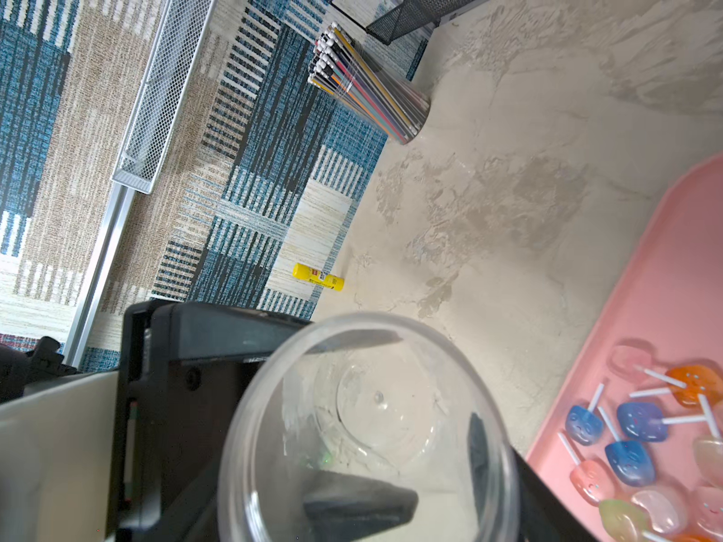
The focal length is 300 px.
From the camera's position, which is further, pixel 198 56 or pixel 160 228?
pixel 160 228

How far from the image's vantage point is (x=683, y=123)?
0.210m

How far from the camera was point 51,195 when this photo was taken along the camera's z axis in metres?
0.516

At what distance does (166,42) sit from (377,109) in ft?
1.122

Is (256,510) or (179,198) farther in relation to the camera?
(179,198)

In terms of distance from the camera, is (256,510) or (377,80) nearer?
(256,510)

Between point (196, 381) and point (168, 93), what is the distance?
0.539 metres

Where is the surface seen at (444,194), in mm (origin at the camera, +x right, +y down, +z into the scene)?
(113, -97, 410)

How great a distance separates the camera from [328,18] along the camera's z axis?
567 mm

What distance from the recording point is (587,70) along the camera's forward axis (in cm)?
28.4

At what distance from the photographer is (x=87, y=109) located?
0.494m

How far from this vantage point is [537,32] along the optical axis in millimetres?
351

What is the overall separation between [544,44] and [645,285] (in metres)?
0.282

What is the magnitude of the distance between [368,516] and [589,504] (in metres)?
0.187

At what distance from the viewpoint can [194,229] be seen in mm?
615

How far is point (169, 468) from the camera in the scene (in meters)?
0.104

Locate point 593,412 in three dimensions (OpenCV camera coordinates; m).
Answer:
(0.158, 0.090, 0.205)

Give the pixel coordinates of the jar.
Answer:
(370,422)
